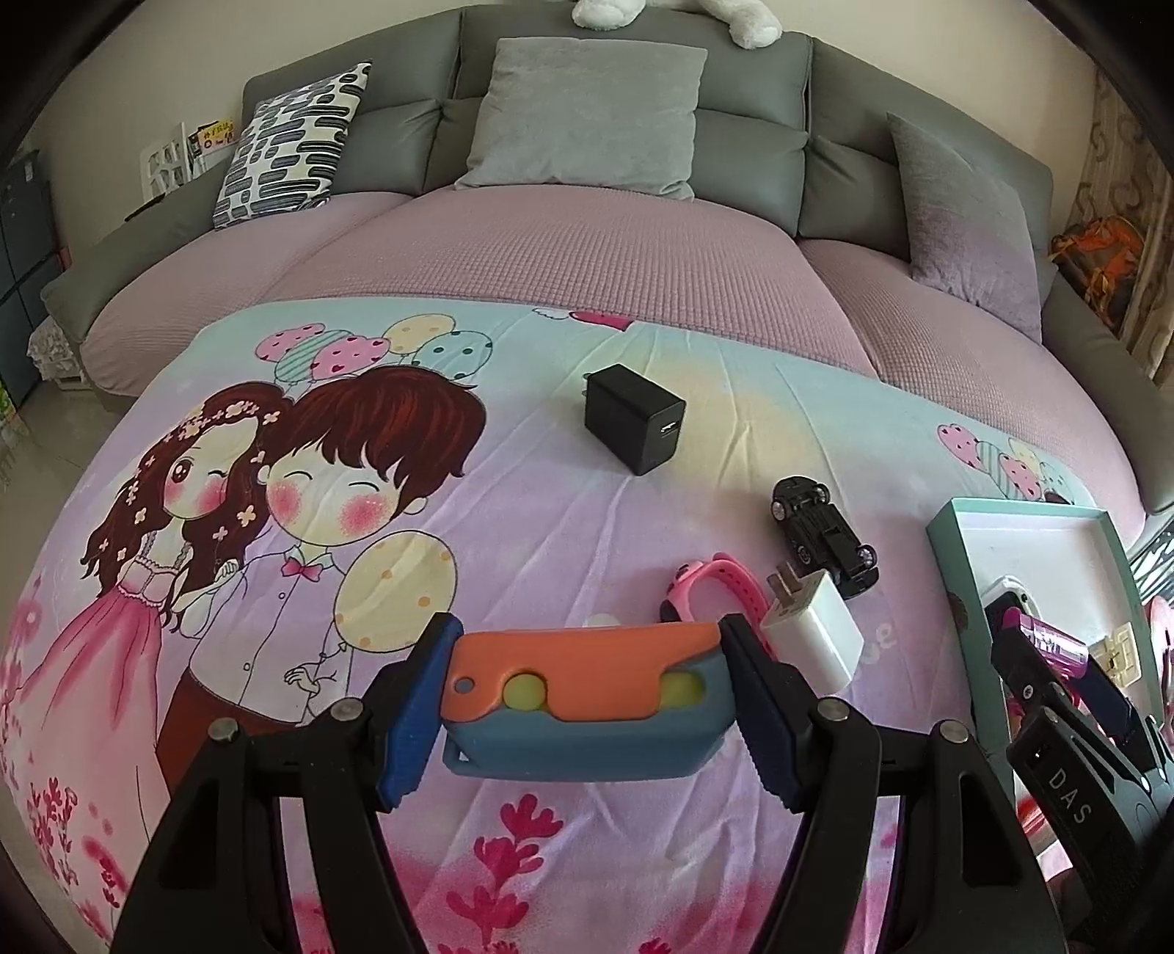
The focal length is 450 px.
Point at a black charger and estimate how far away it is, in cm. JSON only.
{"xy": [634, 430], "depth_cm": 23.3}
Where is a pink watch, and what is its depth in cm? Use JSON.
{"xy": [715, 579], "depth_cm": 21.3}
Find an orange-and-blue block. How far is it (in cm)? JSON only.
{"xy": [582, 700], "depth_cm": 9.4}
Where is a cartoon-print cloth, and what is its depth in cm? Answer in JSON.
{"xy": [513, 529], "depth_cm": 22.2}
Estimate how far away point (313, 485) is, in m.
0.225
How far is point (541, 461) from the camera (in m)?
0.249
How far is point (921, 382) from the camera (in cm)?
39.3
